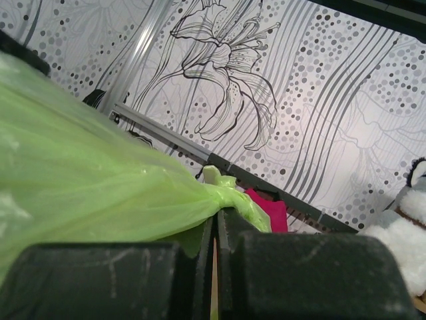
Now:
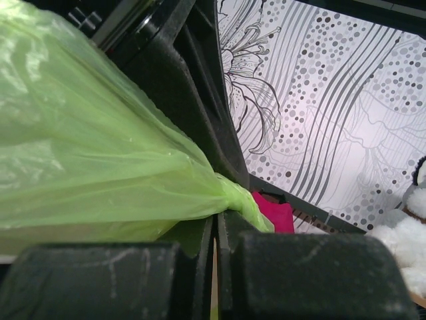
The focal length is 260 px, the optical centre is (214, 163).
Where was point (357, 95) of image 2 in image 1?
[354, 95]
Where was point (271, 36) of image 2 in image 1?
[270, 31]
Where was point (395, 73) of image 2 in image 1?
[391, 75]
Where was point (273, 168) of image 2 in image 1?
[268, 165]
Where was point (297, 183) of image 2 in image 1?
[291, 180]
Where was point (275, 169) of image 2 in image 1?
[269, 166]
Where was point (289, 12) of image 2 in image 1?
[289, 7]
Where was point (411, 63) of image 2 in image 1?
[408, 65]
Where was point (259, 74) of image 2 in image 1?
[257, 69]
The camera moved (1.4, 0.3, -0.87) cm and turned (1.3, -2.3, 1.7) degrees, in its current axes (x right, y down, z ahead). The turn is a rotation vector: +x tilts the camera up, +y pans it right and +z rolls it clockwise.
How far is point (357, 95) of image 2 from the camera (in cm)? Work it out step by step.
In image 1: (354, 95)
Lens distortion: small
Corrected for the turn = (354, 95) rotated by (-1.3, 2.3, -1.7) degrees = (365, 95)
Shift in x = 365 - 357 = 8 px, too small to triangulate
Estimated depth ~ 66.5 cm
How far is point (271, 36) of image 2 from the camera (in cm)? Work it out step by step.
In image 1: (270, 31)
Lens distortion: small
Corrected for the turn = (270, 31) rotated by (-1.3, 2.3, -1.7) degrees = (276, 35)
Shift in x = 276 - 271 = 5 px, too small to triangulate
Estimated depth ~ 74.2 cm
